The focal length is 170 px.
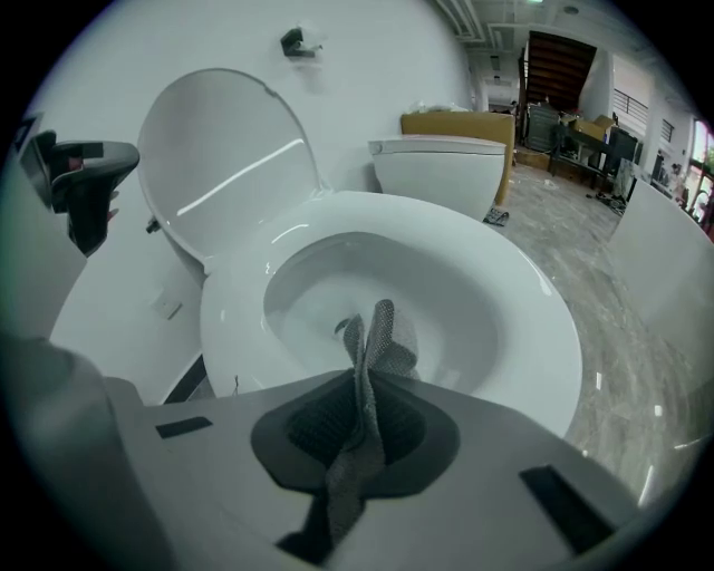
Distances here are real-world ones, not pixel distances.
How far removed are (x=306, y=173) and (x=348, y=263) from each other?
24.2cm

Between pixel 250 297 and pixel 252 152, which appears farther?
pixel 252 152

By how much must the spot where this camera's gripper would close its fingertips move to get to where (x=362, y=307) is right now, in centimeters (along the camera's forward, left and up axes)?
(32.6, -1.1, -0.1)

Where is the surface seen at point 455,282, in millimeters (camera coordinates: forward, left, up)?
(182, -111, 4)

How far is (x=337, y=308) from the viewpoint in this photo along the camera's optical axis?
1.465 feet

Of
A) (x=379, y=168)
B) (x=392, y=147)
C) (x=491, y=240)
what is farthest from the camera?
(x=379, y=168)

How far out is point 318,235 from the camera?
11.87 inches

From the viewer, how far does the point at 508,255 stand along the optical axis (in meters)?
0.142

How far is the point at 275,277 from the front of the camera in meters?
0.268

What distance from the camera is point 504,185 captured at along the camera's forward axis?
0.834m

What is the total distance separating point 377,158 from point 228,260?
0.940m

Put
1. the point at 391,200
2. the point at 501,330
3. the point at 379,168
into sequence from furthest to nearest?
the point at 379,168
the point at 391,200
the point at 501,330

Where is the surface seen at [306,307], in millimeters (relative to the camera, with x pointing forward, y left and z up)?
(402, 133, -52)

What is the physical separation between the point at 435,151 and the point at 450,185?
0.179 meters

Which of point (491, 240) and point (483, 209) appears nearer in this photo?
point (491, 240)

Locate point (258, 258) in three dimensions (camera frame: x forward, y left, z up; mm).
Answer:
(264, 177, 49)

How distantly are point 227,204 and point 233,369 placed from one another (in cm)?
32.5

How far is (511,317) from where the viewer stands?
0.115 meters

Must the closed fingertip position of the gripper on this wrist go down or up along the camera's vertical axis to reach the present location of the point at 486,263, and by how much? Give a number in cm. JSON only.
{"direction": "up", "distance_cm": 7.7}

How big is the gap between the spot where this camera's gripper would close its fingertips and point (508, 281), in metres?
0.161

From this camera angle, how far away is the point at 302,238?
30.0 cm

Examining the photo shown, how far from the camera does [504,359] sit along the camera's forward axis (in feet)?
0.338

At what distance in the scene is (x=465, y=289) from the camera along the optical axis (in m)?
0.168

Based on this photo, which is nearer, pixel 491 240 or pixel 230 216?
pixel 491 240

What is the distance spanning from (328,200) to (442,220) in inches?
8.93

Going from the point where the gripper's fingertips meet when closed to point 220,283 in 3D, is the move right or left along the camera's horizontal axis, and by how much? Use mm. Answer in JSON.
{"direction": "left", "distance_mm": 206}
